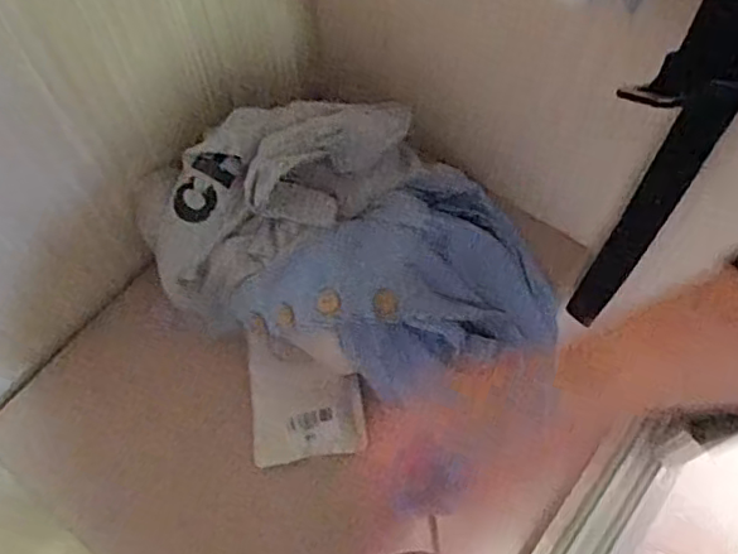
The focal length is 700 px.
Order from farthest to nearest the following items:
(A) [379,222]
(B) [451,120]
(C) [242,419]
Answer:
(B) [451,120] → (C) [242,419] → (A) [379,222]

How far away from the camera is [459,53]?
701 mm

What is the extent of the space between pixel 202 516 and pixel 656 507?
63.3 cm

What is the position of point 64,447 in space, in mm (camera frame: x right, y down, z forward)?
(-264, 148, 611)

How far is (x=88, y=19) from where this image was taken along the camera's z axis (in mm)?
489

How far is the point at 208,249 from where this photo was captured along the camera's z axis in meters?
0.580

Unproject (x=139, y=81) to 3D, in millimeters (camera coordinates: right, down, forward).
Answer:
(-185, -157, 565)

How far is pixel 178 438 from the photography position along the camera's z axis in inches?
25.12

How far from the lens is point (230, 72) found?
0.656m

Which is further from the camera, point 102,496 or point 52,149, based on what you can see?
point 102,496

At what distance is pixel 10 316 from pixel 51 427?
0.341 ft

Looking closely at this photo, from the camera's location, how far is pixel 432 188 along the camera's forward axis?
0.646 meters

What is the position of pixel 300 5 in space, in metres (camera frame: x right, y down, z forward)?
(-0.063, -0.253, 0.653)

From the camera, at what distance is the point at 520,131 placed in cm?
74.0

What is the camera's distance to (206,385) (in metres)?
0.660

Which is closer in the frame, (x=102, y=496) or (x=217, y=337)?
(x=102, y=496)

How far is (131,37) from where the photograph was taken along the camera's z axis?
530 mm

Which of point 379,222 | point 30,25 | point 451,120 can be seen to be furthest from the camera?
point 451,120

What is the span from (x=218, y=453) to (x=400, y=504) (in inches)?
6.73

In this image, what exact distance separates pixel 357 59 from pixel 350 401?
0.338 meters

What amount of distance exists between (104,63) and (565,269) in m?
0.494

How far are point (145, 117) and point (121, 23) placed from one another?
0.098 metres
